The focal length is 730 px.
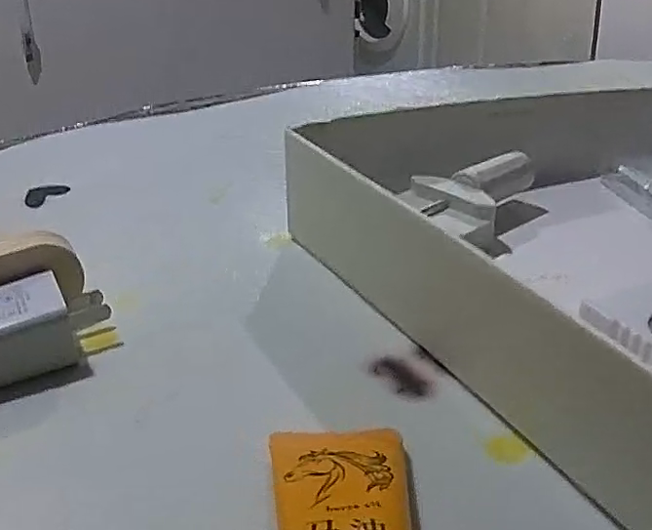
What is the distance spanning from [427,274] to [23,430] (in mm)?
140

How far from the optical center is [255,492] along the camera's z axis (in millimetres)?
194

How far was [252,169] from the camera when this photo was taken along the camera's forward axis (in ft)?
1.35

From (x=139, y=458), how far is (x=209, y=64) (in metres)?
1.10

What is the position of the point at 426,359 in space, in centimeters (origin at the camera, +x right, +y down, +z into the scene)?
(3.5, 3.3, 25.0)

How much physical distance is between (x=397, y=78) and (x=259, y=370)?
41.0 centimetres

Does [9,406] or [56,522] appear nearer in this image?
[56,522]

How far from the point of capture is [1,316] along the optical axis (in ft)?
0.76

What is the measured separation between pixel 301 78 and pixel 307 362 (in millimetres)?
1126

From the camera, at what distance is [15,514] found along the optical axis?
0.602 feet

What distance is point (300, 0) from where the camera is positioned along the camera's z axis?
1.25m

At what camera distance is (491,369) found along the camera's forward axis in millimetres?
217

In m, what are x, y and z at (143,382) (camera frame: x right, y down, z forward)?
(-0.061, 0.038, 0.238)

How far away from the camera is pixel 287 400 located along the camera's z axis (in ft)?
0.75

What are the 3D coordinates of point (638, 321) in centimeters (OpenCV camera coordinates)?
(11.9, 1.9, 25.9)

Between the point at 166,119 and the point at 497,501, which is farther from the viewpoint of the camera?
the point at 166,119

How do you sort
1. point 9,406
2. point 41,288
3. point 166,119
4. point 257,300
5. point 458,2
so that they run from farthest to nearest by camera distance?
point 458,2 > point 166,119 > point 257,300 > point 41,288 > point 9,406

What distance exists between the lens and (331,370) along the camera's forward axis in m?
0.24

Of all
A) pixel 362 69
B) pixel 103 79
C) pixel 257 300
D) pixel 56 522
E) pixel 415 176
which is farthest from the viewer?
pixel 362 69

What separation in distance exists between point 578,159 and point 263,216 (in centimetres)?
18.4

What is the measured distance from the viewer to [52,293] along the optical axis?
0.24m

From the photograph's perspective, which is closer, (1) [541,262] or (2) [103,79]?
(1) [541,262]

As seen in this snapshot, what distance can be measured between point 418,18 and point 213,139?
258.1 centimetres
